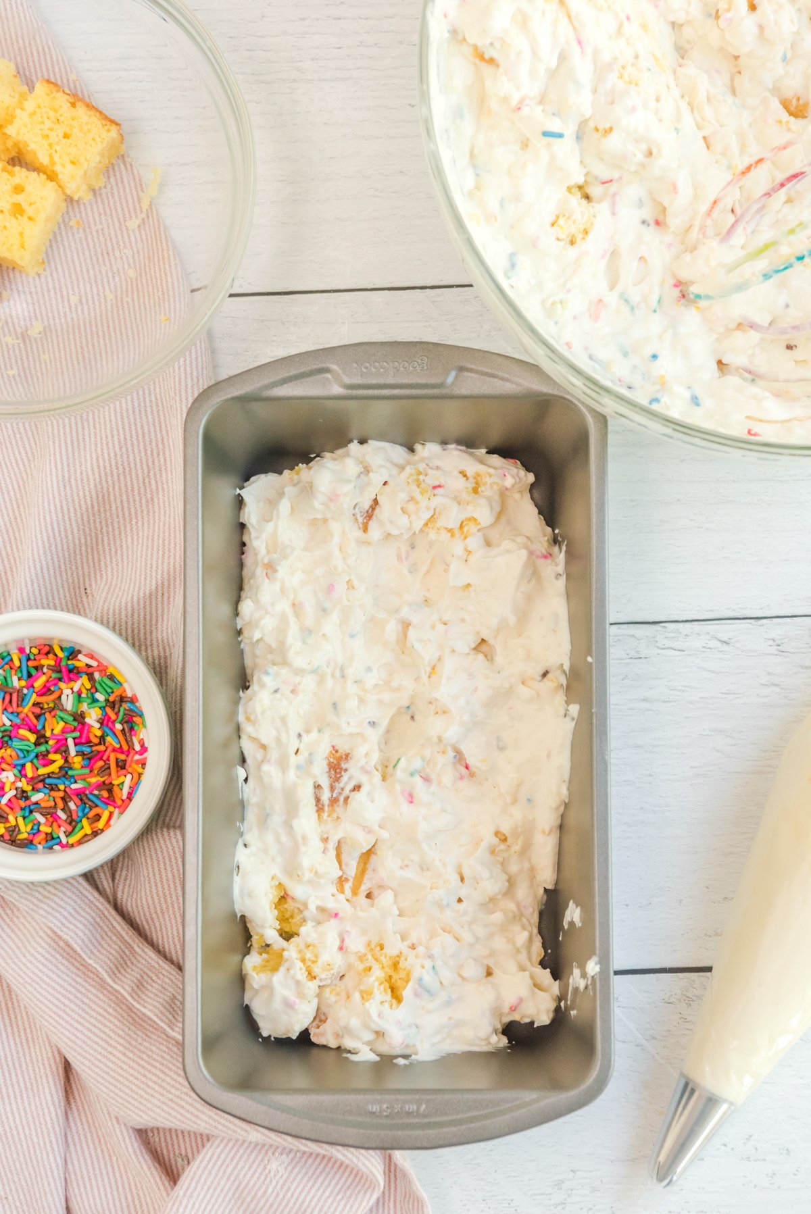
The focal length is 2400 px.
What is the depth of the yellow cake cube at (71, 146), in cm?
82.2
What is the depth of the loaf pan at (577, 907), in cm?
78.9
